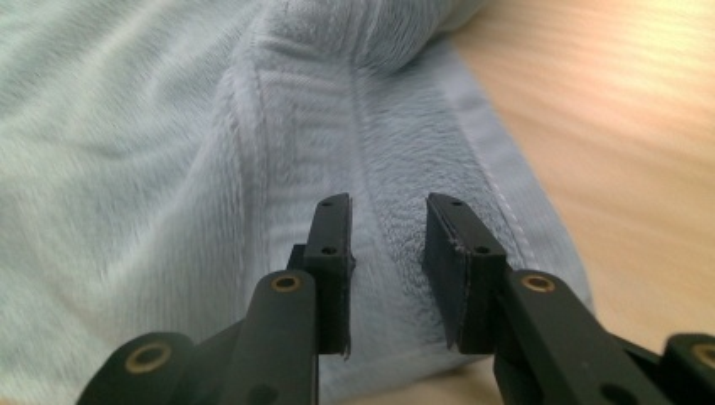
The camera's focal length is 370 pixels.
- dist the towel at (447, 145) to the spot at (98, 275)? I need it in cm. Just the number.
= 12.8
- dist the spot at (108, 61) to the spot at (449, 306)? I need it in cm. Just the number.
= 20.3
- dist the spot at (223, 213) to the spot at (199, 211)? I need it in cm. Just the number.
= 0.7
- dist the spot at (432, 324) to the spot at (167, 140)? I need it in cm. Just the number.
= 13.2
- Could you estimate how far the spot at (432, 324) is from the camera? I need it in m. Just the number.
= 0.096
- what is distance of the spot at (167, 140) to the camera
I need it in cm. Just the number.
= 15.7
